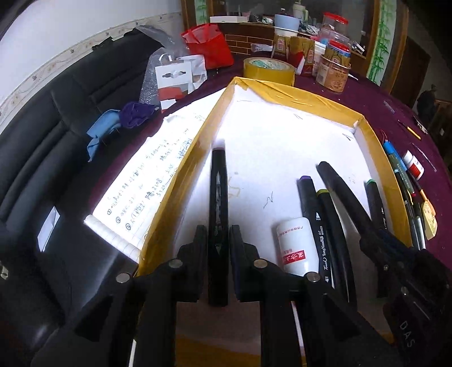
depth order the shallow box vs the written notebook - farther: The shallow box.
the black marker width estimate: 0.014 metres.
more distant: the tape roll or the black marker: The tape roll.
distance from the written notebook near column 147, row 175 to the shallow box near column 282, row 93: 0.223 metres.
